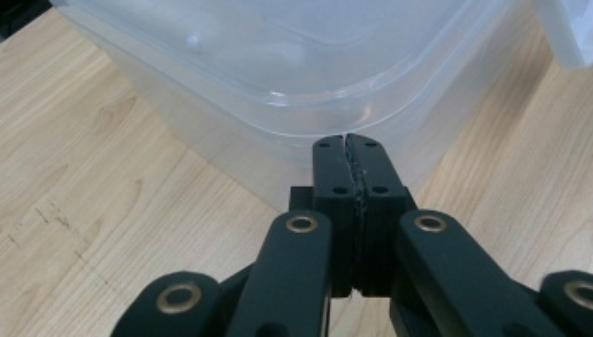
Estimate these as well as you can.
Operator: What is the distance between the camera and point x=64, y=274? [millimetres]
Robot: About 216 mm
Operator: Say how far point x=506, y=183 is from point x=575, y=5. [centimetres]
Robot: About 8.9 cm
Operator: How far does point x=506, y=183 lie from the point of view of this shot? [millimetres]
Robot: About 192 mm
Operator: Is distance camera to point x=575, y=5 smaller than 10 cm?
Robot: No
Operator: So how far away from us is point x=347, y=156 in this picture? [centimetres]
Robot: About 11.3 cm
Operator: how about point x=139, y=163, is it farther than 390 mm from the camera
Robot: No
